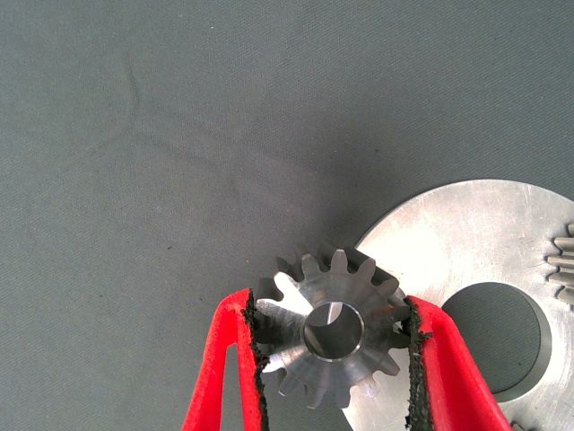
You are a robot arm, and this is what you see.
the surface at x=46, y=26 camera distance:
15.8 centimetres
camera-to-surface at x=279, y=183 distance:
15.4 centimetres
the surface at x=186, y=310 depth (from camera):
15.5 centimetres
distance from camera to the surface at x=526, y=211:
14.5 centimetres
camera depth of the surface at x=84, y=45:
15.7 centimetres
